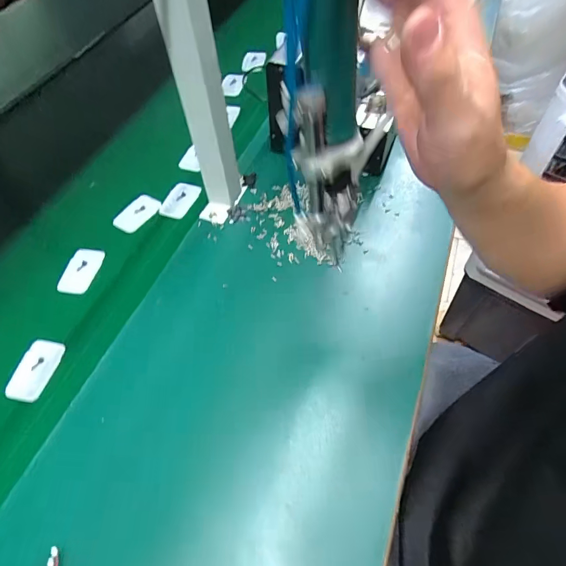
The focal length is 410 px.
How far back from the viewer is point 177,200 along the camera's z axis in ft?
2.019

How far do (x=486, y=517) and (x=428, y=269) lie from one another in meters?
0.290

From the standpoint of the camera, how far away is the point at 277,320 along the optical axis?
0.525m

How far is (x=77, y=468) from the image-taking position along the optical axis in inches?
15.97

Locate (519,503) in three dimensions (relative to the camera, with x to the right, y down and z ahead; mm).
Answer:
(159, 149, 273)

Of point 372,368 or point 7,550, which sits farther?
point 372,368

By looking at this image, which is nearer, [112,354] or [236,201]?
[112,354]

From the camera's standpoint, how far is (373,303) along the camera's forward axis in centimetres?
52.1

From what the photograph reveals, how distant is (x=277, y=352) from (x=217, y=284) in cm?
11.5

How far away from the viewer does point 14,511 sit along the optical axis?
373 millimetres

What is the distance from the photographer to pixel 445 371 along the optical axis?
54.7 cm

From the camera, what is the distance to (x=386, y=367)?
1.718 ft

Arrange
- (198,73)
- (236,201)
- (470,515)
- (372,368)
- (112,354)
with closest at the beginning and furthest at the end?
(470,515), (198,73), (112,354), (372,368), (236,201)

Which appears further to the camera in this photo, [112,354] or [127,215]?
[127,215]

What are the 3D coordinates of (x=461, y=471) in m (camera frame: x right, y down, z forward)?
(0.163, 0.172, 0.370)

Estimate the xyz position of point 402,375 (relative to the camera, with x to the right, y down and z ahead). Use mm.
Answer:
(154, 120, 522)

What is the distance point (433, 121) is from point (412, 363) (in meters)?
0.375

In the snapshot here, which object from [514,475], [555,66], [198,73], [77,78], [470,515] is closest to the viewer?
[514,475]

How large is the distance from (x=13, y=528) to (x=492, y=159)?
488 mm

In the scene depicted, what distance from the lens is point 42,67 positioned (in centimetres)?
86.1

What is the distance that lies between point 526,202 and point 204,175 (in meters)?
0.404

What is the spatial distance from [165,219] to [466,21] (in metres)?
0.482

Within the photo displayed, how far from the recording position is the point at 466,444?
0.370 meters
